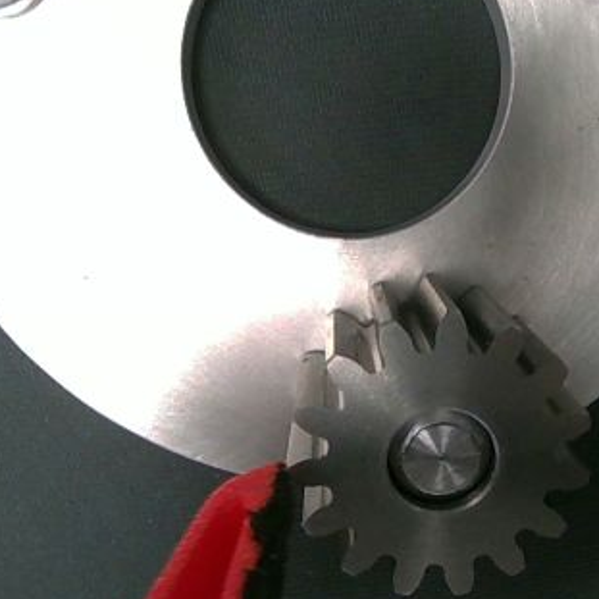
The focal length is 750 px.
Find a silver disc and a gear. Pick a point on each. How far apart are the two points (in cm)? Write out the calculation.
Silver disc: pixel (168, 303), depth ≈ 11.8 cm
Gear: pixel (438, 420), depth ≈ 9.6 cm
Offset in the image plane ≈ 4.4 cm
Depth offset = 11.8 - 9.6 = 2.2 cm
Distance = √(offset in the image plane² + depth offset²) = √(4.4² + 2.2²) = 4.9 cm
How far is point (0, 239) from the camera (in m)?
0.114
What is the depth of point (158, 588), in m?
0.069
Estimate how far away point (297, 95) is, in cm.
11.5
